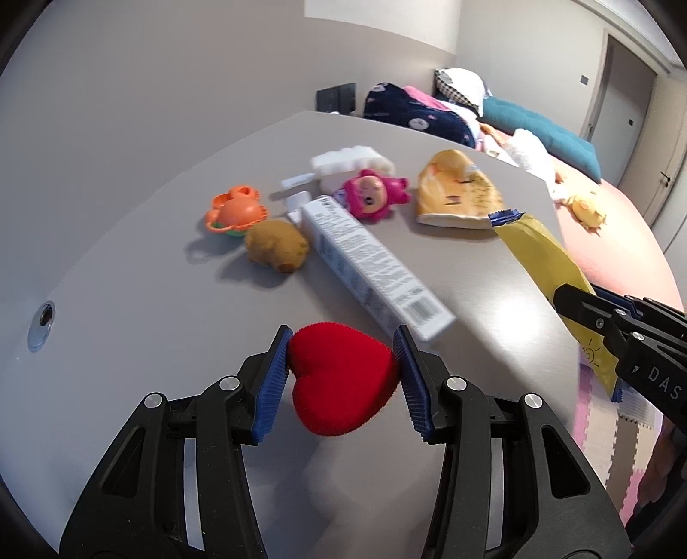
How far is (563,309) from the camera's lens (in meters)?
0.12

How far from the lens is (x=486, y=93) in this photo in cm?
148.0

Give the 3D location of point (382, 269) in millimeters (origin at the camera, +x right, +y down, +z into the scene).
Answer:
(23, -3, 165)

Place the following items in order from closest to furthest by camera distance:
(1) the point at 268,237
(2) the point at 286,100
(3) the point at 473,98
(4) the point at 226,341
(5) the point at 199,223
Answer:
(4) the point at 226,341, (1) the point at 268,237, (5) the point at 199,223, (2) the point at 286,100, (3) the point at 473,98

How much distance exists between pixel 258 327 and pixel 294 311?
0.087 ft

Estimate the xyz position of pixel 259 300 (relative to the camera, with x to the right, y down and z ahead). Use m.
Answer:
(-0.060, 0.019, 0.179)

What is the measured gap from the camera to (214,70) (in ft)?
0.85

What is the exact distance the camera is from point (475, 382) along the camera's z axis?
143 mm

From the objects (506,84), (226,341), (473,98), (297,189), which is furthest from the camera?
(506,84)

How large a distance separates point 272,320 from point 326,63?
1.890 feet

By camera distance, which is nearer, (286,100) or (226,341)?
(226,341)

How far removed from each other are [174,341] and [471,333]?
20.7 centimetres

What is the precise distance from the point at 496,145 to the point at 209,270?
117.7 centimetres

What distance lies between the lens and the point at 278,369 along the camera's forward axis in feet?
0.31

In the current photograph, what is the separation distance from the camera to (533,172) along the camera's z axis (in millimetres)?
790

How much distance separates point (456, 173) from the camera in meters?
0.24

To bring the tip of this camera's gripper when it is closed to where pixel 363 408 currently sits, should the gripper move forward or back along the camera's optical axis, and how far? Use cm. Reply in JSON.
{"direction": "back", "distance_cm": 4.2}

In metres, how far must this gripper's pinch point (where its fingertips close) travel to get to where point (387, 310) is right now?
0.04

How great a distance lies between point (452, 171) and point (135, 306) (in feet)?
1.05

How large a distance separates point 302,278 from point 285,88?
42.1cm

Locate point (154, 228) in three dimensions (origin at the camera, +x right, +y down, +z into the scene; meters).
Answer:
(-0.205, -0.048, 0.228)

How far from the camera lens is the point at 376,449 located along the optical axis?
4.68 inches

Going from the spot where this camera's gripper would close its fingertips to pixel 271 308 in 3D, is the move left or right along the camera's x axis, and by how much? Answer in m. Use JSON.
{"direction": "left", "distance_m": 0.050}

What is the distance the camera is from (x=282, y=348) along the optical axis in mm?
101

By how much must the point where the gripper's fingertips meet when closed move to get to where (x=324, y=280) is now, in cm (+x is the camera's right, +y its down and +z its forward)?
(-1.5, -3.0, 6.2)

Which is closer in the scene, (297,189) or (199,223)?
(199,223)

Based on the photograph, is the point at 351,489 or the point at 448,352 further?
the point at 448,352
